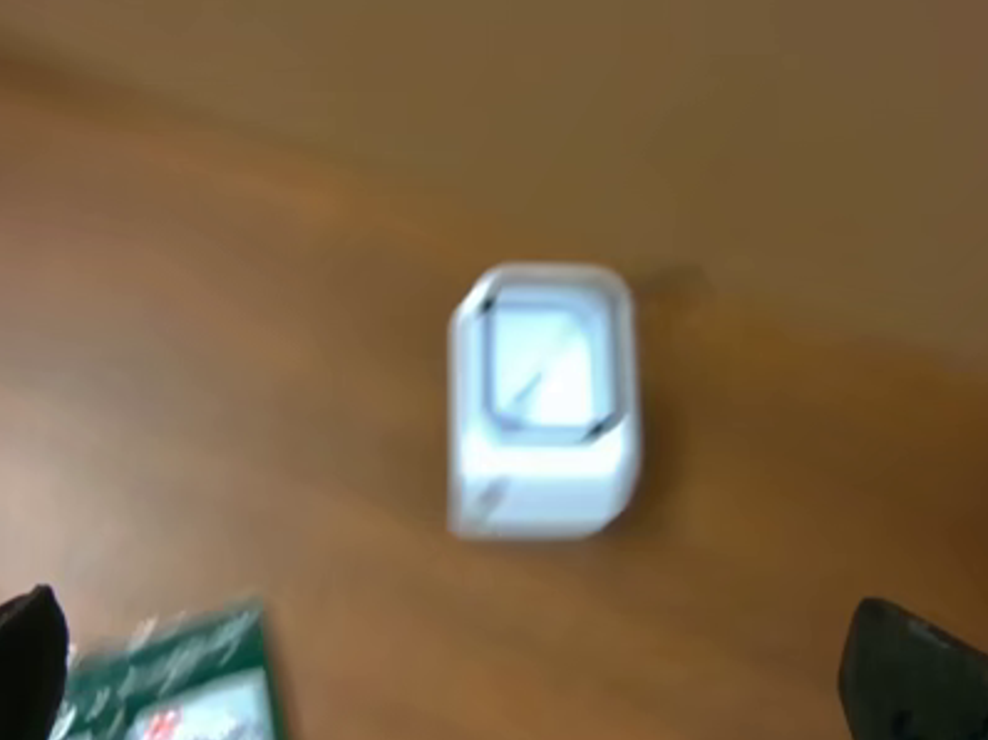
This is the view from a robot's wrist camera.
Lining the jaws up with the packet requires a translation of 13.9 cm to the left and 25.7 cm down.
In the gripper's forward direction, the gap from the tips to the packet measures 20.1 cm.
